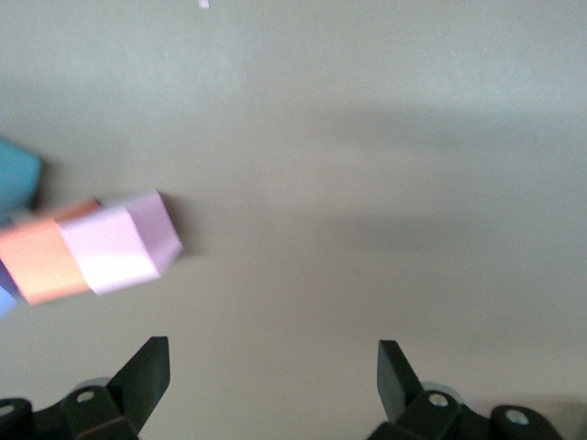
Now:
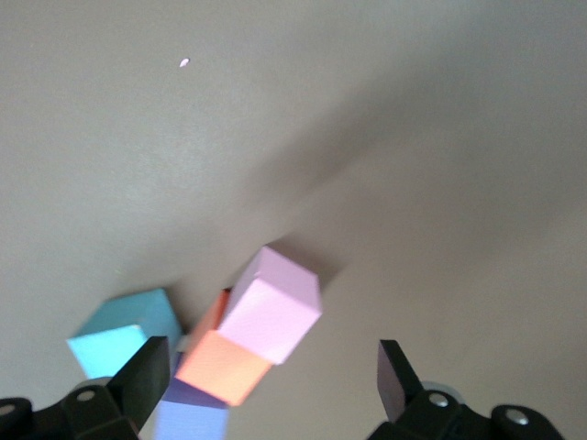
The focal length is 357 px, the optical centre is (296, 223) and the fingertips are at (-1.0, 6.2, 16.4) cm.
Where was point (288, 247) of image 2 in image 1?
[174, 205]
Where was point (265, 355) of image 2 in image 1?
[87, 277]
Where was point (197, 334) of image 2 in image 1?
[41, 218]
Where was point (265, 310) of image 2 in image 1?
[116, 241]
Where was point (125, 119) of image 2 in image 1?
[119, 3]
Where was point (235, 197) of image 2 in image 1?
[162, 136]
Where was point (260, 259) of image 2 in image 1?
[144, 198]
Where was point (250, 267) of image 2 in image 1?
[132, 198]
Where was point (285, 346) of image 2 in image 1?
[109, 282]
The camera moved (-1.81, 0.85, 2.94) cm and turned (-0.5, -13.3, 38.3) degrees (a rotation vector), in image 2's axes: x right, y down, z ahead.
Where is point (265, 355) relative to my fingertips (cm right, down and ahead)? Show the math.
Same point in image 1: (87, 277)
Lens distortion: small, but the shift is too small to rely on once the turn is undone
Depth by eye ≈ 29.1 cm
Right of the camera = (x − centre x) × depth ÷ focal length = (265 − 296) × 29.1 ÷ 357 = -2.5 cm
Down from the camera = (y − centre y) × depth ÷ focal length = (355 − 223) × 29.1 ÷ 357 = 10.8 cm
From the fingertips = (right, down, depth) − fingertips = (-2.5, 10.8, 29.1) − (-1.0, 6.2, 16.4) = (-1.5, 4.6, 12.7) cm
If I closed now, would that point be between the fingertips? no
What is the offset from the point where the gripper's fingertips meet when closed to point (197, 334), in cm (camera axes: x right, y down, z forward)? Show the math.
Same point in image 1: (41, 218)
Lens distortion: small
Without the rotation = (41, 218) rotated by (0.5, 13.3, -38.3) degrees = (188, 332)
Shift in x = 188 − 197 = -9 px, too small to triangulate
Depth by eye ≈ 32.6 cm
Right of the camera = (x − centre x) × depth ÷ focal length = (197 − 296) × 32.6 ÷ 357 = -9.0 cm
Down from the camera = (y − centre y) × depth ÷ focal length = (334 − 223) × 32.6 ÷ 357 = 10.1 cm
From the fingertips = (right, down, depth) − fingertips = (-9.0, 10.1, 32.6) − (-1.0, 6.2, 16.4) = (-8.0, 3.9, 16.2) cm
If I closed now, would that point be between the fingertips? no
